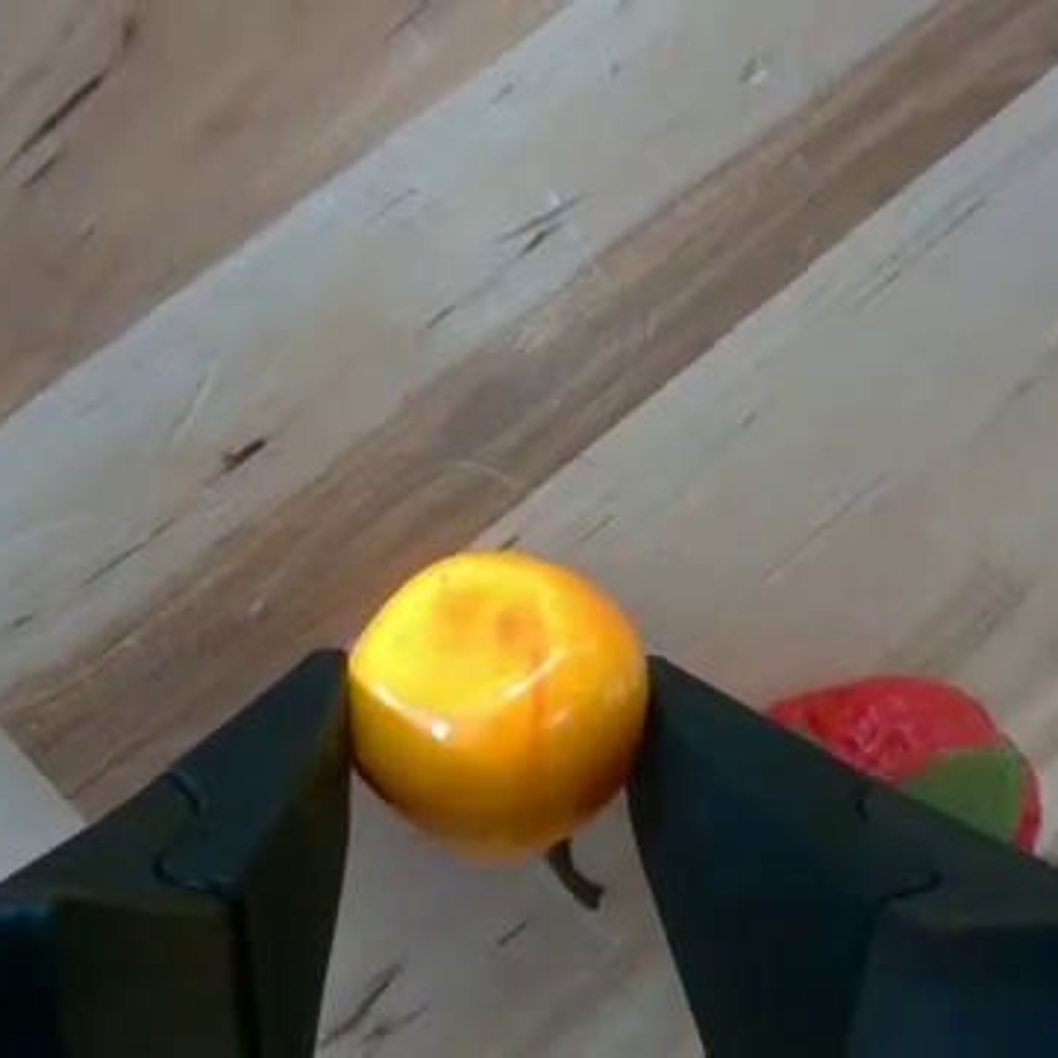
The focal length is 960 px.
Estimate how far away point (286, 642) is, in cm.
11.1
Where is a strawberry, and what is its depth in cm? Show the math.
Position in the image: (906, 756)
Endpoints: (829, 687), (1043, 799)
Apparent size = √((1043 − 829)² + (799 − 687)²) = 242 px
True size ≈ 2.7 cm
Distance from the camera = focal length × true size / apparent size = 960 × 2.7 / 242 = 10.7 cm
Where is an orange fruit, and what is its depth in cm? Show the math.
Position in the image: (498, 700)
Endpoints: (404, 813), (594, 585)
Apparent size = √((594 − 404)² + (813 − 585)²) = 297 px
True size ≈ 2.9 cm
Distance from the camera = focal length × true size / apparent size = 960 × 2.9 / 297 = 9.4 cm
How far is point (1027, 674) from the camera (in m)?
0.133
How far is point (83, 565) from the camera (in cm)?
10.6
